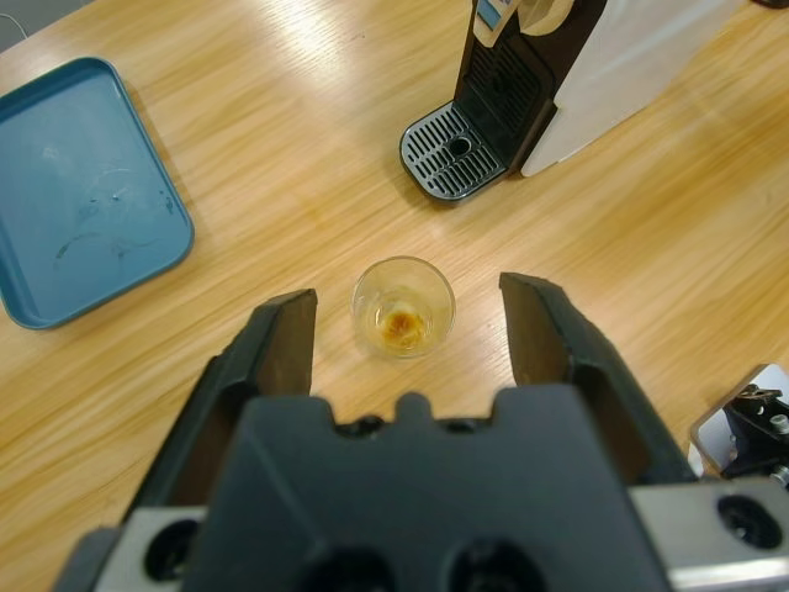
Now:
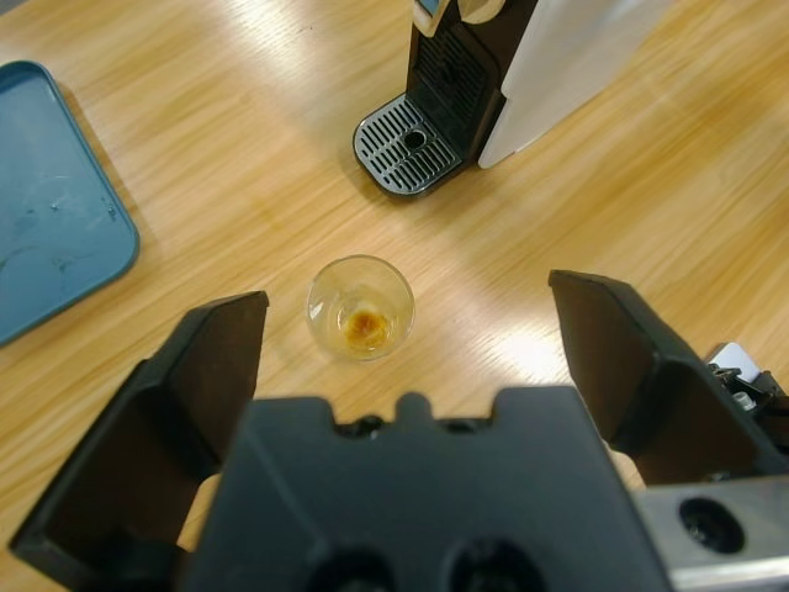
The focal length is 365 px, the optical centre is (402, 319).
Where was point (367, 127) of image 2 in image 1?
[414, 133]
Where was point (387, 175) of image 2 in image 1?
[431, 180]
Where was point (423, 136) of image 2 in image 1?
[468, 143]
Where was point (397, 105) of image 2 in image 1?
[444, 112]
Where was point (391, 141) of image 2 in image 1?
[437, 147]
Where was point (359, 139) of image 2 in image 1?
[406, 145]
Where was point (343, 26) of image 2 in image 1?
[394, 35]
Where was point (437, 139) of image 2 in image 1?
[481, 147]
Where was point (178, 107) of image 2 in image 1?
[235, 109]
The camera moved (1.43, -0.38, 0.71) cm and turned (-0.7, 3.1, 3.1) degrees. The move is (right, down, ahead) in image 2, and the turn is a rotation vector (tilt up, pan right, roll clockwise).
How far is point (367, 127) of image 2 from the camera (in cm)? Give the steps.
Match in image 1: (414, 133)
Lens distortion: small
Corrected for the turn = (414, 133) rotated by (0.7, -3.1, -3.1) degrees = (384, 127)
Disparity in x = 384 - 367 = 17 px
Pixels from centre = 384 - 402 = -18 px
Depth = (focal length × move right - pixels from centre × move ahead) / disparity = (365 × 1.43 - (-18) × 0.71) / 17 = (521.95 - (-12.78)) / 17 = 534.73 / 17 = 31.5 cm
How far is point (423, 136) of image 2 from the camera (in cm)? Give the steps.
Match in image 1: (468, 143)
Lens distortion: small
Corrected for the turn = (468, 143) rotated by (0.7, -3.1, -3.1) degrees = (438, 136)
Disparity in x = 438 - 423 = 15 px
Pixels from centre = 438 - 402 = 36 px
Depth = (focal length × move right - pixels from centre × move ahead) / disparity = (365 × 1.43 - 36 × 0.71) / 15 = (521.95 - 25.56) / 15 = 496.39 / 15 = 33.1 cm
